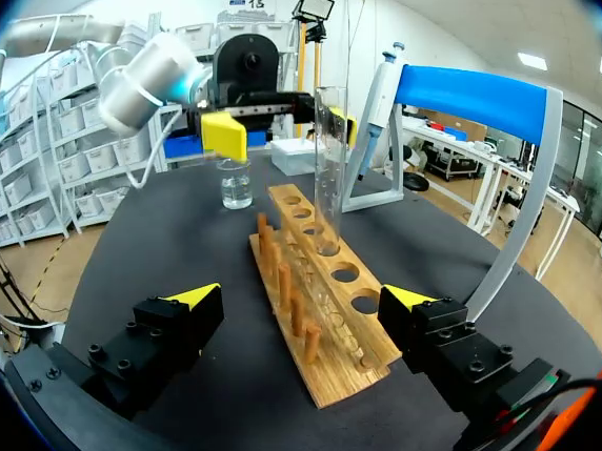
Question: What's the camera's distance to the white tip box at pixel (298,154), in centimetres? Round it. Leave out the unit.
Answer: 52

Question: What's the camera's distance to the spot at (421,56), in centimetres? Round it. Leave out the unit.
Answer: 224

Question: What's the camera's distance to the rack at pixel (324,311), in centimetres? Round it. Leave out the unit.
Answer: 21

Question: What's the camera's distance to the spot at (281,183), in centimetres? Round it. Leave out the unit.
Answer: 51

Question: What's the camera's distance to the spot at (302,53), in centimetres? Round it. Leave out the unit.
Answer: 133

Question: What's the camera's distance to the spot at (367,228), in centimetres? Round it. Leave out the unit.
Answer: 36

